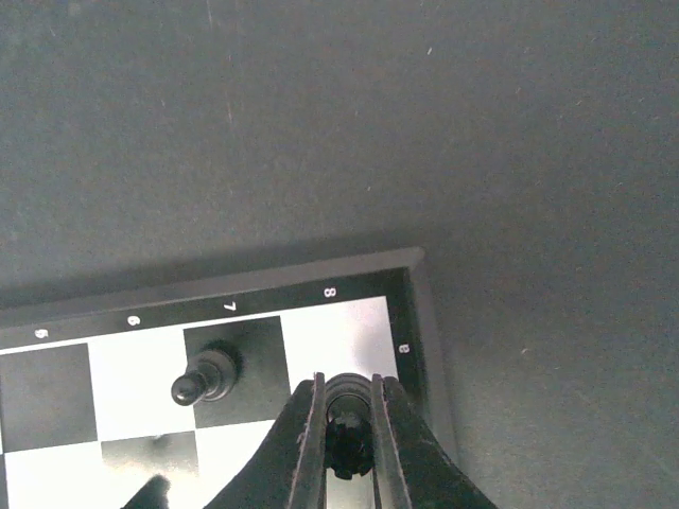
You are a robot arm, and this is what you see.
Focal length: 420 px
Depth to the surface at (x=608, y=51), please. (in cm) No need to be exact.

14 cm

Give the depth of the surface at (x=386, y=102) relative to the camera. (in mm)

146 mm

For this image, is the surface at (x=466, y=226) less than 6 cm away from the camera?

No

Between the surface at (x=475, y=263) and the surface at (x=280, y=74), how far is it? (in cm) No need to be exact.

10 cm

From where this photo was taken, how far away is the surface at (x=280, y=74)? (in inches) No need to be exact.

6 in

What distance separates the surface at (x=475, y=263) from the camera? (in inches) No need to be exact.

6 in

